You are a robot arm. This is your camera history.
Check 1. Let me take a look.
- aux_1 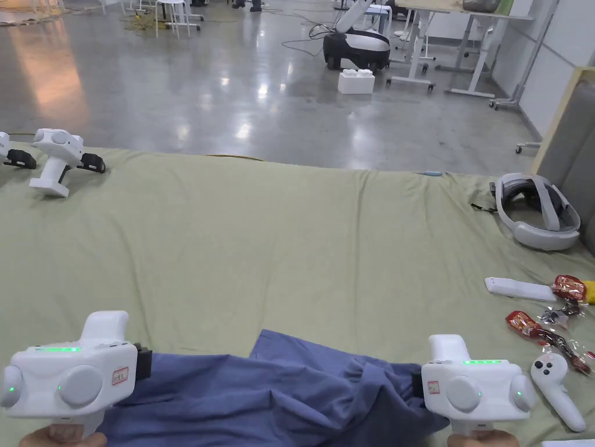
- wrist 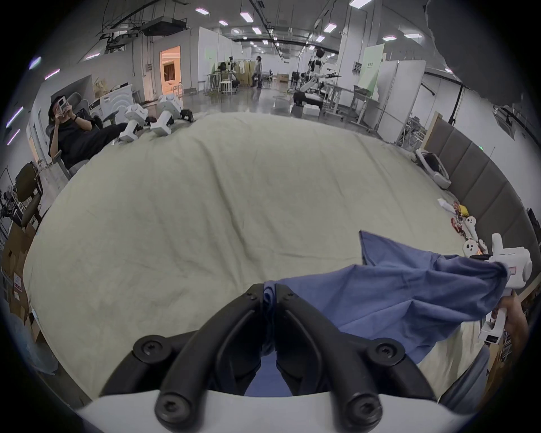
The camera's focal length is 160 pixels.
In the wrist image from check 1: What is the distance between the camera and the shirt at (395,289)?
185mm
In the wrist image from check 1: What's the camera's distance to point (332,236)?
265mm
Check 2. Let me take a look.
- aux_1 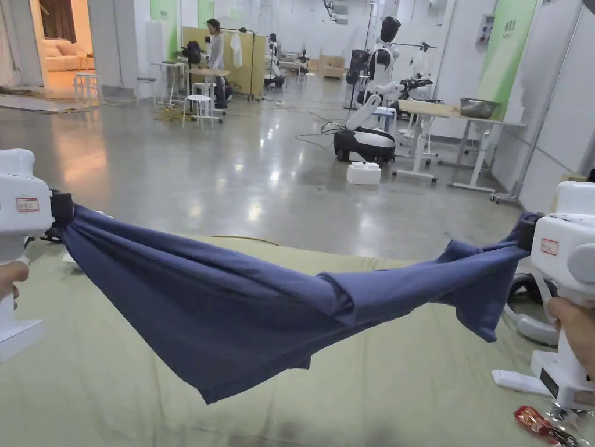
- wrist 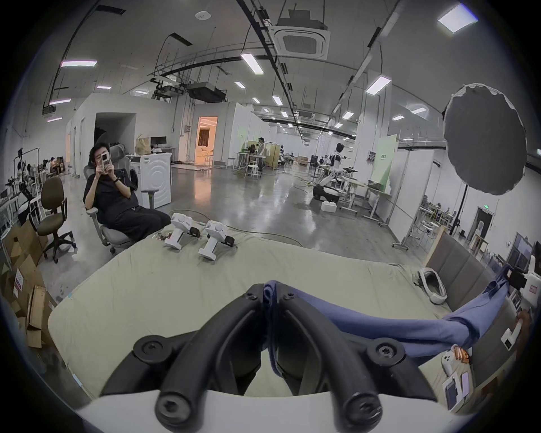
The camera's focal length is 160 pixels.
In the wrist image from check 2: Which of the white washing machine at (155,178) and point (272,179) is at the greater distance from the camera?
point (272,179)
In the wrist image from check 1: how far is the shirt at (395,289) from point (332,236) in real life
145mm
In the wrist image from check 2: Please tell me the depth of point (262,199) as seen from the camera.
3349mm
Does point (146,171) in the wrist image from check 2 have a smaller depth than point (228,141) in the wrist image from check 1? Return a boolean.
false
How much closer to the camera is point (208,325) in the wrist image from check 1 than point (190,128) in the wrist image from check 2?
5984mm
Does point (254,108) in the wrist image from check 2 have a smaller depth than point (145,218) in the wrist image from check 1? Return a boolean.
false
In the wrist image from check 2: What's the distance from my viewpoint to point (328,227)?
2563mm
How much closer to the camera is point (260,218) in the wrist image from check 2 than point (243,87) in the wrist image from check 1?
2497mm
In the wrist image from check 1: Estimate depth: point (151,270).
189mm
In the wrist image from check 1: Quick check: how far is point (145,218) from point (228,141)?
349mm
